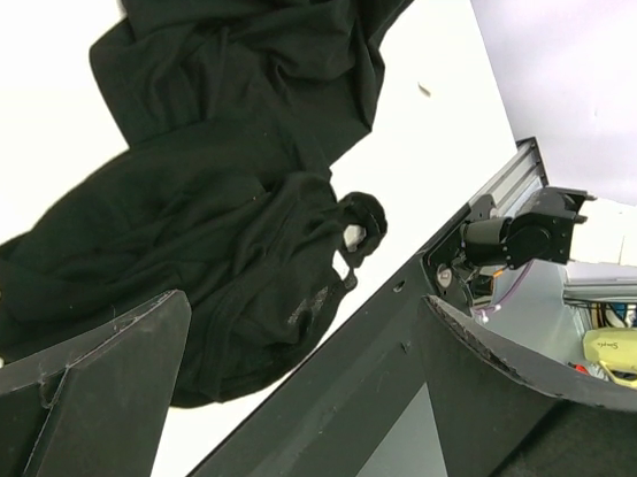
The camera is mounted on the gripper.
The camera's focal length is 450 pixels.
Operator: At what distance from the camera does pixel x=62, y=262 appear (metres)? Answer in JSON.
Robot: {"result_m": 0.270}
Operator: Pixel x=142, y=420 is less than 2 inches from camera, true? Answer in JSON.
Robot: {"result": false}
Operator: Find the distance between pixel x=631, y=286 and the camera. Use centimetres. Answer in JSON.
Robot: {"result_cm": 78.0}
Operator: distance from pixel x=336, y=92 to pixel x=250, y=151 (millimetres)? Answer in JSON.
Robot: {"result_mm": 157}
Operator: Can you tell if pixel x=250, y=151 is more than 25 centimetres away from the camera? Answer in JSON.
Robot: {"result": true}
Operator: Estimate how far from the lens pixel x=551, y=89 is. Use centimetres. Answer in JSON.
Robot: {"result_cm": 74.0}
